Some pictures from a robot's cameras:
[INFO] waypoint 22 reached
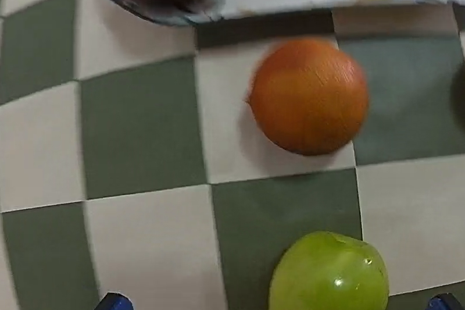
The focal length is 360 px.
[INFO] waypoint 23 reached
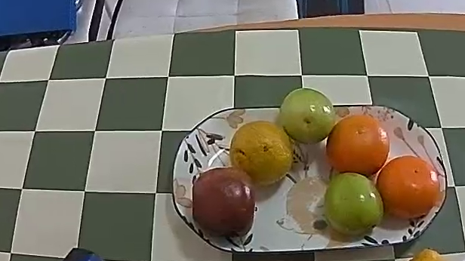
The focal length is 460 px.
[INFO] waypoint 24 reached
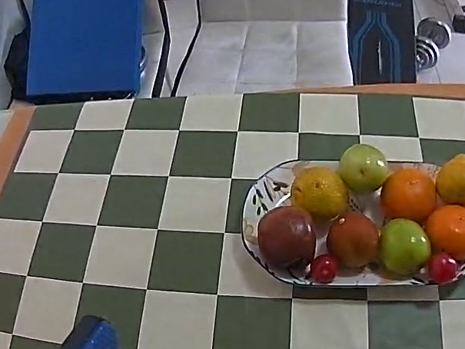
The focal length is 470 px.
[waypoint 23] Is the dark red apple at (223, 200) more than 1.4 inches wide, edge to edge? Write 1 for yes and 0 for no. 1
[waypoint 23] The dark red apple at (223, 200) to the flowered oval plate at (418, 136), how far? Looks like 8.9 inches.
